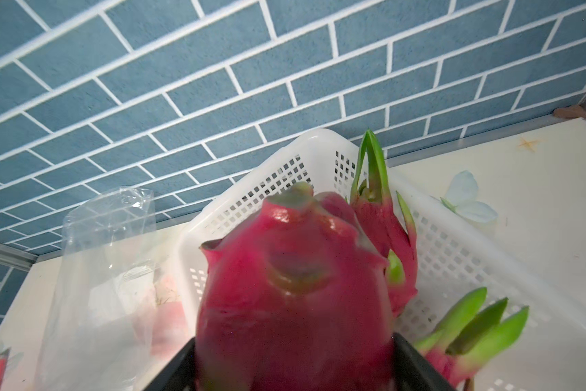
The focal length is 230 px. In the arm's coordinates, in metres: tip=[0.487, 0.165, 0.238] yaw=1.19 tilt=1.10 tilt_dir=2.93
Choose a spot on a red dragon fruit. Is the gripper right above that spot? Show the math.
Red dragon fruit: at (469, 336)
Spot straight below the gripper: (351, 370)
Offset right in the image ≈ 0.108 m
Offset up in the image ≈ 0.018 m
Image right, in the arm's axes = (cos(yaw), sin(yaw)) = (cos(1.19), sin(1.19)) = (0.372, 0.928)
Image up, in the arm's axes = (-sin(yaw), cos(yaw)) = (-0.928, 0.372)
Move = offset right * image right + offset up * image up = 0.108 * (0.372, 0.928) + 0.018 * (-0.928, 0.372) = (0.023, 0.107) m
Goal = tip + move = (0.487, 0.165) + (0.023, 0.107) = (0.510, 0.272) m
Length of the move = sqrt(0.023^2 + 0.107^2) = 0.109 m
Lined up (within 0.02 m)? 0.109 >= 0.02, so no
